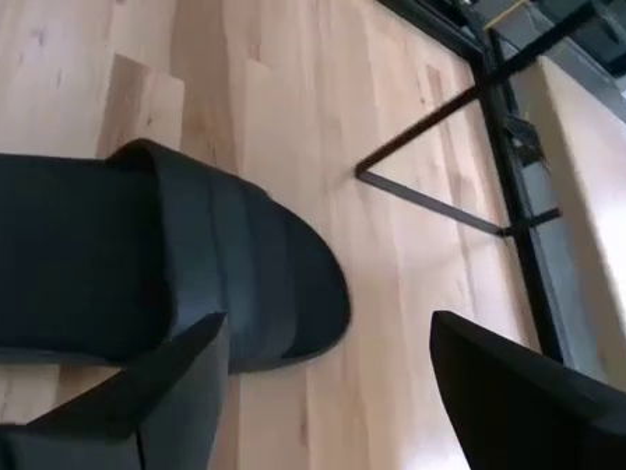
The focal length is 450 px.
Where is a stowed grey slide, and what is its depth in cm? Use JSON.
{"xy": [24, 259], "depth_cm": 17.1}
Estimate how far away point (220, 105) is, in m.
0.29
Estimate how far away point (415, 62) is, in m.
0.48
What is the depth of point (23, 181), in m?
0.18
